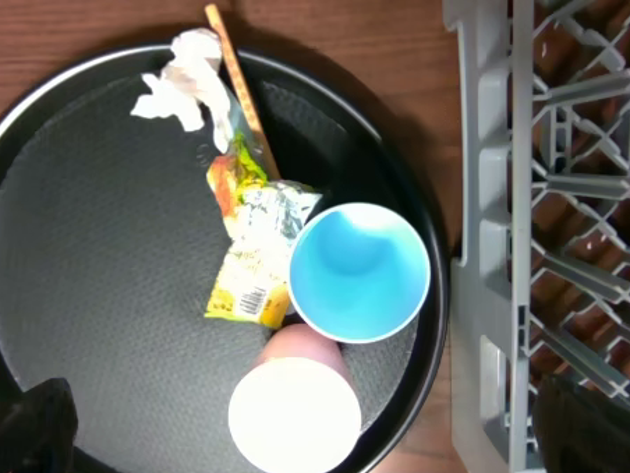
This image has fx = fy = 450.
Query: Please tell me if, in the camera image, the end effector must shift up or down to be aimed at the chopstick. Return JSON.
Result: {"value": "up"}
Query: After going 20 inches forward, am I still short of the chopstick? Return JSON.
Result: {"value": false}
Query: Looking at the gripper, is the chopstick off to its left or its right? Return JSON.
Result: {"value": "left"}
